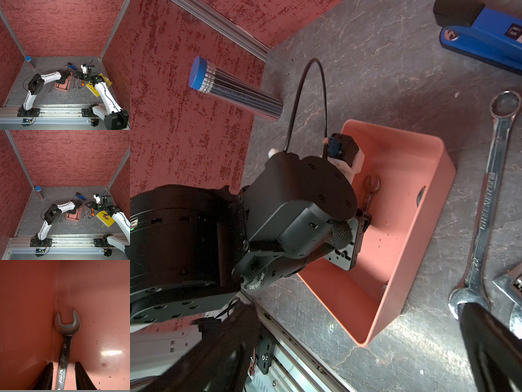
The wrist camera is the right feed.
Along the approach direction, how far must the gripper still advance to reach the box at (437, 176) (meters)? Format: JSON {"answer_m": 0.157}
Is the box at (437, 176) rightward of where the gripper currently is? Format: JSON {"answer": true}
